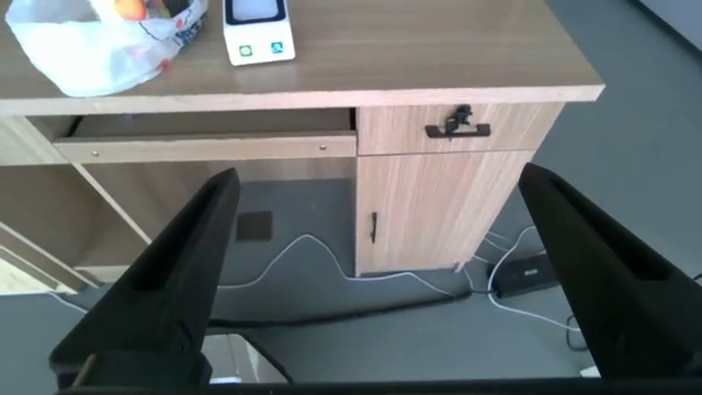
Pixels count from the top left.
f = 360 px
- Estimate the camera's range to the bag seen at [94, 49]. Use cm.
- 44.4cm
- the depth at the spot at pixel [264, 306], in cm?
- 102.9cm
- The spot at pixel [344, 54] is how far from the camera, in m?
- 0.558m
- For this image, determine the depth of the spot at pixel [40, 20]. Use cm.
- 44.5cm
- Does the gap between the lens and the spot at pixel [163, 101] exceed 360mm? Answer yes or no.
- yes
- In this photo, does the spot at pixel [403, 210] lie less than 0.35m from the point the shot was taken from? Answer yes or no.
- no
